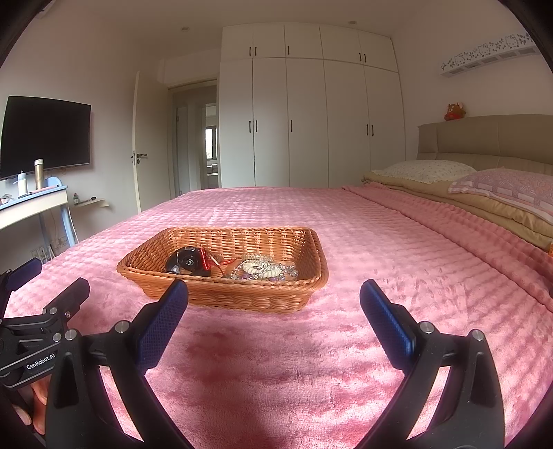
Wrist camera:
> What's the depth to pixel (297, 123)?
2.004 metres.
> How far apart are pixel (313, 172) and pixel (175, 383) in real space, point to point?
2.177 metres.
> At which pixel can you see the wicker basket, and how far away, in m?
(277, 242), 0.389 metres
